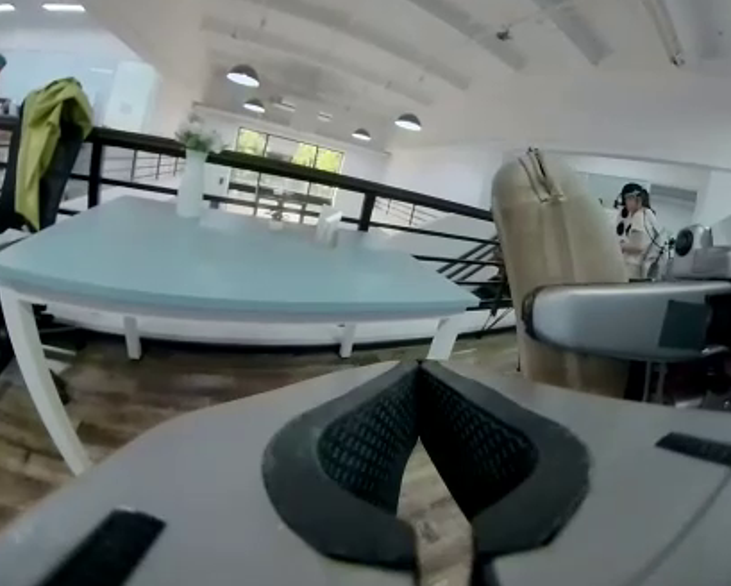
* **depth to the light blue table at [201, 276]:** 0.54 metres.
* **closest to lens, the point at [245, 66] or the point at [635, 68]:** The point at [635, 68].
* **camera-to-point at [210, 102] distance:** 4.91 metres.
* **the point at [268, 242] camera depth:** 0.86 metres.
